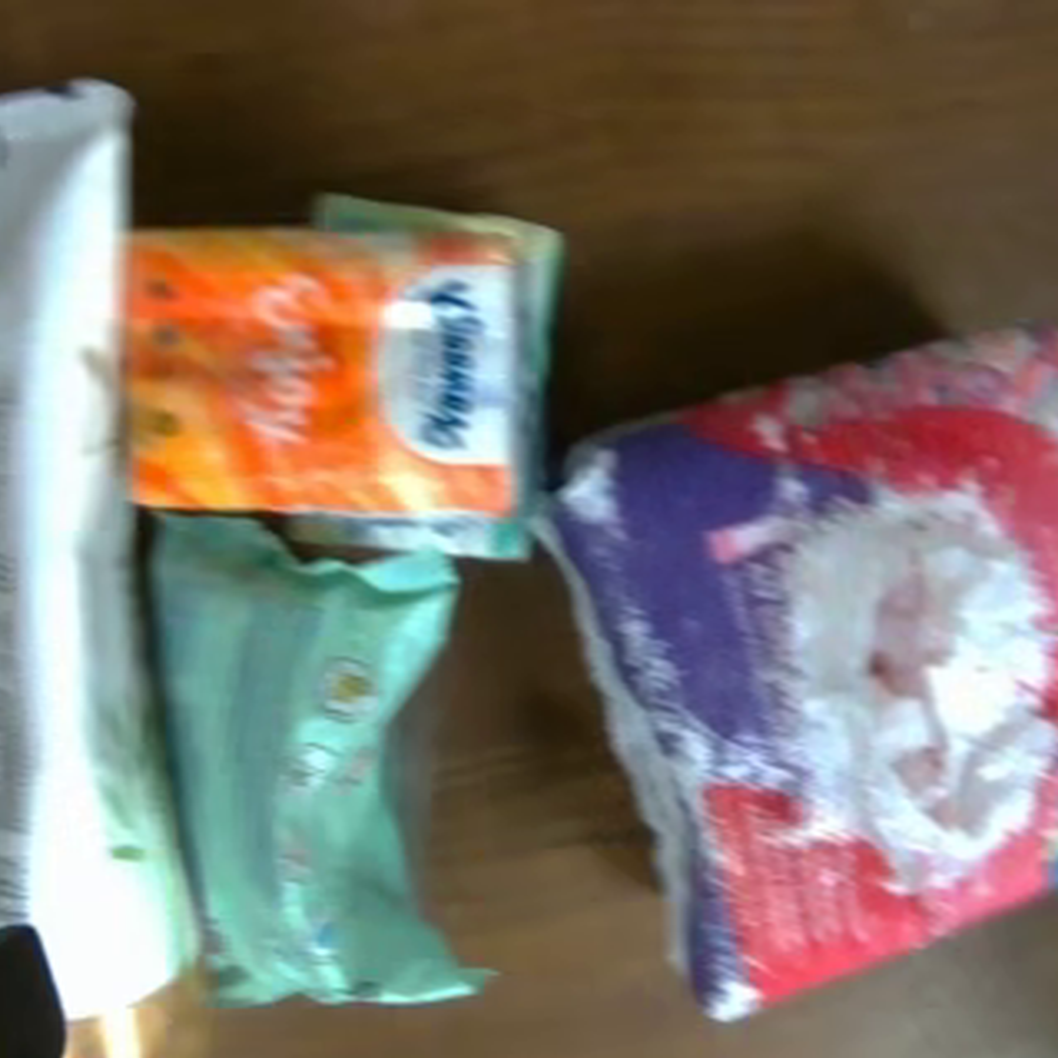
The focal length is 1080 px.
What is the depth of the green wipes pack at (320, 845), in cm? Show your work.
Real size ≈ 9.1 cm
Edges: (302, 562), (331, 999)
Size in the image = √((331 - 302)² + (999 - 562)²) = 438 px
Distance = focal length × real size / size in the image = 1080 × 9.1 / 438 = 22.4 cm
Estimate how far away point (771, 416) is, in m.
0.22
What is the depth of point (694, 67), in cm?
25.8
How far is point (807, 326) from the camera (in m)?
0.27
